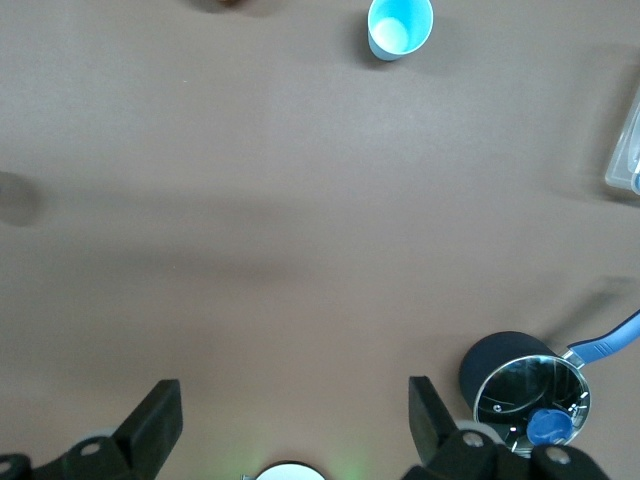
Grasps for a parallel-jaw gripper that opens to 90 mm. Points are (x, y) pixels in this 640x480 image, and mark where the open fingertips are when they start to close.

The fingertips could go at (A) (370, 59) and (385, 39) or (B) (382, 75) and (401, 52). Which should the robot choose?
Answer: A

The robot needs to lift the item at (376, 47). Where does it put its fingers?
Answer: [[373, 60], [385, 42]]

